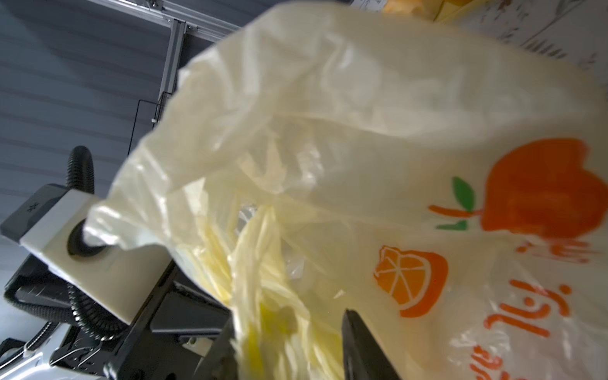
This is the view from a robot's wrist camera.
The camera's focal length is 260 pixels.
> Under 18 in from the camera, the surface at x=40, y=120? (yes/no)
no
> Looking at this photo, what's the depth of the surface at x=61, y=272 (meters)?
0.121 m
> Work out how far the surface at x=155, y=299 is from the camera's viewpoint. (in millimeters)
161 mm
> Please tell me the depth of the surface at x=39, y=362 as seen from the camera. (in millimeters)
275 mm
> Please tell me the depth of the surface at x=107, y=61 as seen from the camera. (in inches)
25.9 in
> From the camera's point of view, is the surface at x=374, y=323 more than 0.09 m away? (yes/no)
yes
